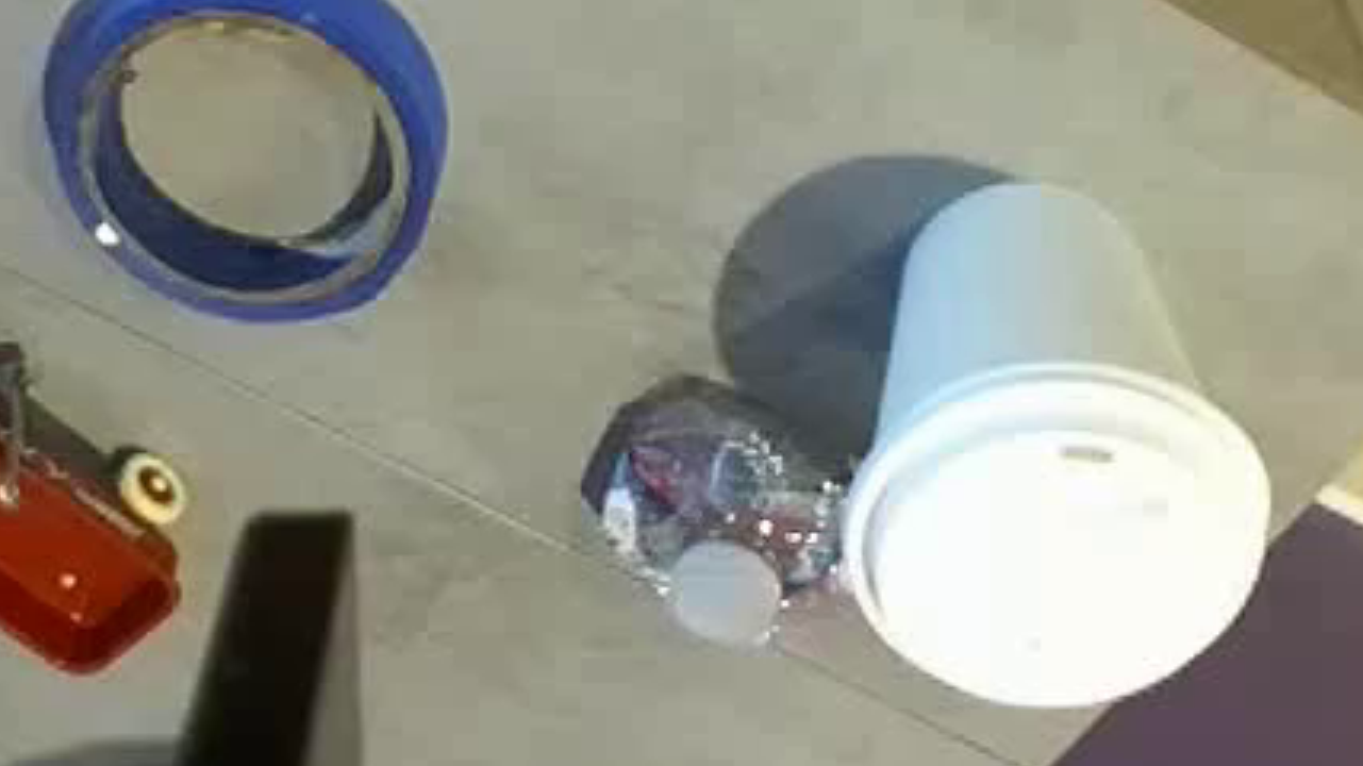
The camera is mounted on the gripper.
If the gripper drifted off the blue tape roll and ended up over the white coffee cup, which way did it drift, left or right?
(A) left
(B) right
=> B
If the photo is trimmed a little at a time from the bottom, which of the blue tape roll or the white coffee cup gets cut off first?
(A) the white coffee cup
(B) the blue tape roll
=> A
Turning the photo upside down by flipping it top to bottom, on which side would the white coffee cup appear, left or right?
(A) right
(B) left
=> A
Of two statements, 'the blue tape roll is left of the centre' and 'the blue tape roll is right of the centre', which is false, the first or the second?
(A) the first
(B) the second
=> B
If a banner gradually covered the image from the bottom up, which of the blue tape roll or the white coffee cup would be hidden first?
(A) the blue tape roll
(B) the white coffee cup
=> B
